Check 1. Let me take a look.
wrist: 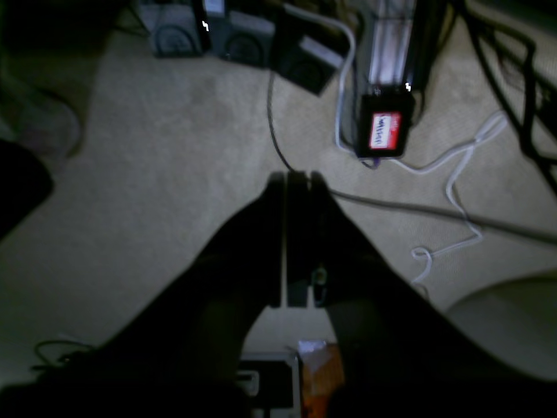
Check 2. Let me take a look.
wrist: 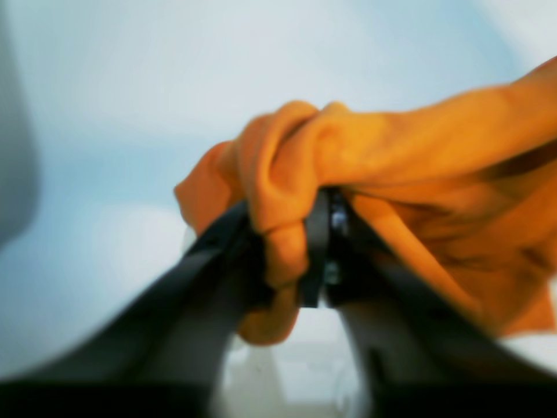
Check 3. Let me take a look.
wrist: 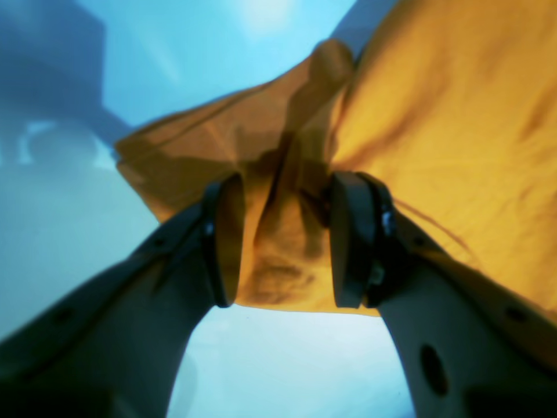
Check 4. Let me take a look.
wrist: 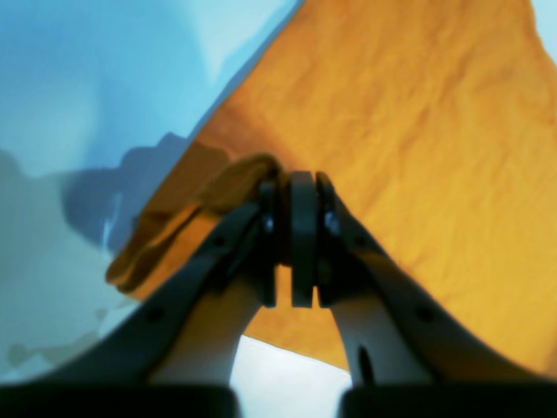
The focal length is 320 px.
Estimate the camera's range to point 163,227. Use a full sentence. The z-distance from the camera to point 163,227 is 156 millimetres.
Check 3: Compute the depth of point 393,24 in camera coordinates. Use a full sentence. The camera is separated from point 393,24 by 119 millimetres.
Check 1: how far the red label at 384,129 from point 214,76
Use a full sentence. The Euclidean distance from the red label at 384,129 to point 214,76 measures 362 millimetres.
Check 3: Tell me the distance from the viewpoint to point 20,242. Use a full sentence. The image puts point 20,242 at a depth of 135 millimetres.
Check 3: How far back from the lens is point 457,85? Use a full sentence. The estimated depth of point 457,85 from the camera is 127 millimetres.
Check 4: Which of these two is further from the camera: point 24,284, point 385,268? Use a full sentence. Of the pair point 24,284 and point 385,268, the one farther out is point 24,284.
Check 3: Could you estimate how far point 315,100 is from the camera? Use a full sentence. Looking through the camera, point 315,100 is about 127 millimetres away.
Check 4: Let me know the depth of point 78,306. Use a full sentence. Seen from the camera, point 78,306 lies at a depth of 150 millimetres.
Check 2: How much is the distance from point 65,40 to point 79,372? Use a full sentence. The straight-line distance between point 65,40 and point 79,372 is 333 millimetres.
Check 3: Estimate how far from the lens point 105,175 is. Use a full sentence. Along the camera's viewing axis, point 105,175 is 129 millimetres out.
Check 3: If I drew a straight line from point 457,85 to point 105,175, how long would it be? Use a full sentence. Point 457,85 and point 105,175 are 148 millimetres apart.
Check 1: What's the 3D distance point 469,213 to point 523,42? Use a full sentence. The distance separating point 469,213 and point 523,42 is roughly 430 millimetres.
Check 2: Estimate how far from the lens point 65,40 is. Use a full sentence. The distance between the lens and point 65,40 is 287 millimetres.
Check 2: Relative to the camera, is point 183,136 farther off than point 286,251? yes
